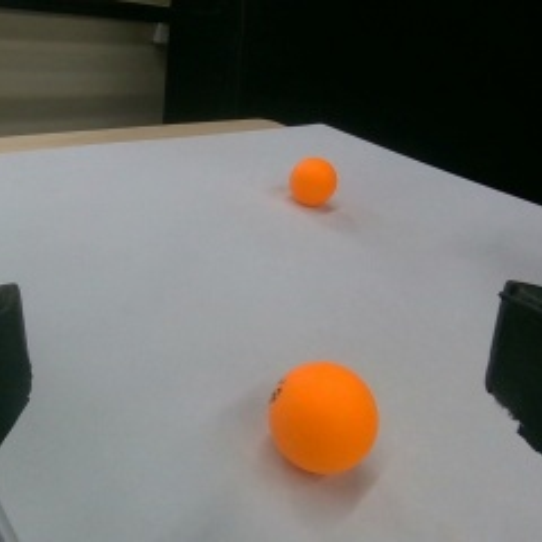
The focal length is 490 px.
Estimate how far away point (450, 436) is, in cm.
21.5
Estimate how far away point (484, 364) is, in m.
0.265
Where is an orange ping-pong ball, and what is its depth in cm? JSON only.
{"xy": [321, 409], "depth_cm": 16.7}
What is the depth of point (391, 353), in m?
0.260
